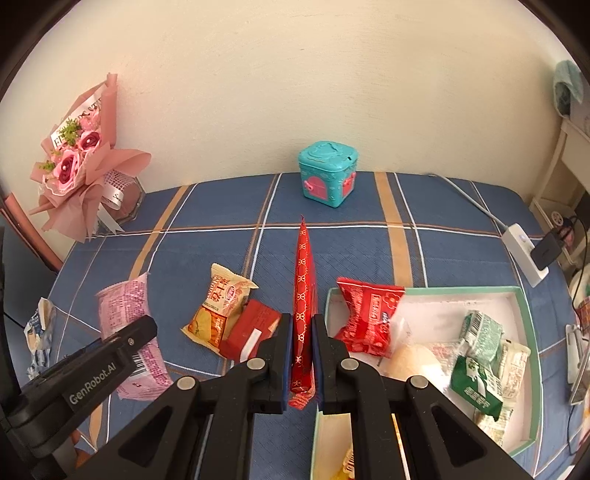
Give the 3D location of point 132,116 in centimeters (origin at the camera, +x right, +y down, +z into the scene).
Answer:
(-36.8, -32.0, 32.4)

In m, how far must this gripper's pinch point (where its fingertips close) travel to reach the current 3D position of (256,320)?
0.13

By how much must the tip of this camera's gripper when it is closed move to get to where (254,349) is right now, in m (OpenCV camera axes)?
(-0.048, 0.057, 0.095)

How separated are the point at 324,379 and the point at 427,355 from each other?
0.18 meters

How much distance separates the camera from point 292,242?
331mm

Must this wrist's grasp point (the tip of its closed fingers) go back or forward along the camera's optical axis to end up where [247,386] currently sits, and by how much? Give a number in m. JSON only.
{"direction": "back", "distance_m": 0.066}

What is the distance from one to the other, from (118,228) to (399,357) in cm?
56.8

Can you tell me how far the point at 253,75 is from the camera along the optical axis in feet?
0.95

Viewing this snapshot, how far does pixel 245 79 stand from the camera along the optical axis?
29.4 centimetres

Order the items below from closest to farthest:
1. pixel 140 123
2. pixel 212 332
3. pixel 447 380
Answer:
pixel 447 380 → pixel 212 332 → pixel 140 123

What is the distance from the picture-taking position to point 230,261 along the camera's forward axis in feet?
1.06

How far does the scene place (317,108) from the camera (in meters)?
0.34

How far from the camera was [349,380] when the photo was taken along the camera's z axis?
0.224 feet

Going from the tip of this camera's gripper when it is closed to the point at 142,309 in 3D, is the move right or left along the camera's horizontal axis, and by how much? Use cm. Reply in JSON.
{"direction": "left", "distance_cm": 12.3}

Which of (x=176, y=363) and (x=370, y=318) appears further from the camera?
(x=176, y=363)

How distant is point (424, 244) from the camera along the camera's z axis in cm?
30.1

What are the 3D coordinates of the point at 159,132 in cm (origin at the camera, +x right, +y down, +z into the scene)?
(-30.4, -27.9, 36.6)

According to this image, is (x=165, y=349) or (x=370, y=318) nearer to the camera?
(x=370, y=318)

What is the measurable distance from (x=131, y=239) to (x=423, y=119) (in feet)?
2.09

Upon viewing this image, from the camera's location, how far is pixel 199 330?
0.24 metres

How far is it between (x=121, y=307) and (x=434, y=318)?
32.4 cm

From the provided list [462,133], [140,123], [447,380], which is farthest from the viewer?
[140,123]

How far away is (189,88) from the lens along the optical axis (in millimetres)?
298

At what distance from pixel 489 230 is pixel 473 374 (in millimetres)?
284

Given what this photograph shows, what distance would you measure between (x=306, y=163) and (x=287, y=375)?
1.029ft

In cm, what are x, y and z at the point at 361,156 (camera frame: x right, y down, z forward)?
(12.4, -20.5, 40.3)

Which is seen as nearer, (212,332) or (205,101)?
(212,332)
